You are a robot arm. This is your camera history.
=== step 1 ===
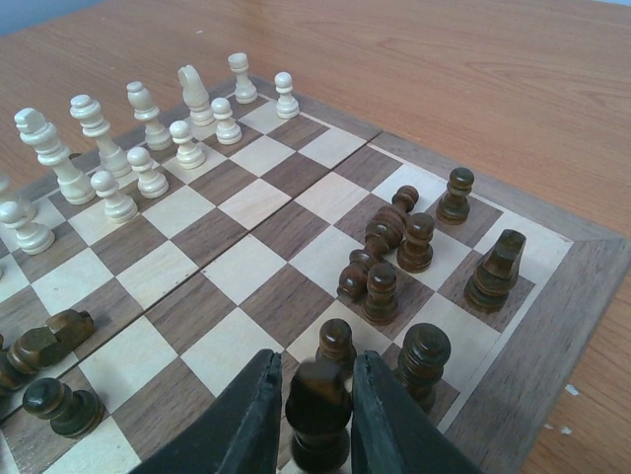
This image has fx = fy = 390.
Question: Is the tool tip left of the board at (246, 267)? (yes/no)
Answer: No

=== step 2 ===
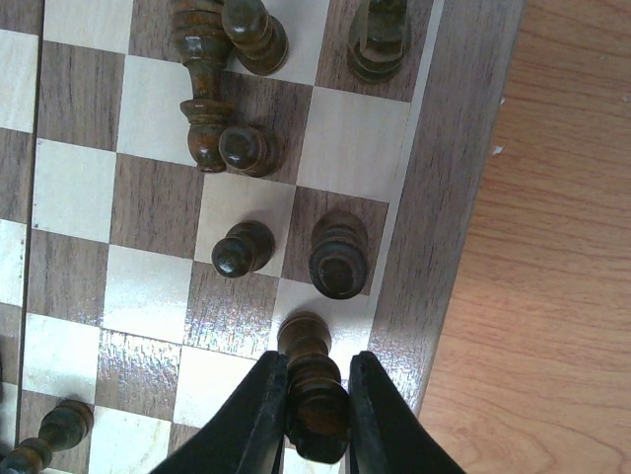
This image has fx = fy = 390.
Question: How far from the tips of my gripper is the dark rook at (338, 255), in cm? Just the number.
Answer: 3.4

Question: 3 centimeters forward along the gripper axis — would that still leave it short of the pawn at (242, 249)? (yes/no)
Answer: No

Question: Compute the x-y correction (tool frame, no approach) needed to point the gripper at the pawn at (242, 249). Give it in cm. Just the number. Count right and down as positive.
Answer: -2.1, -2.3

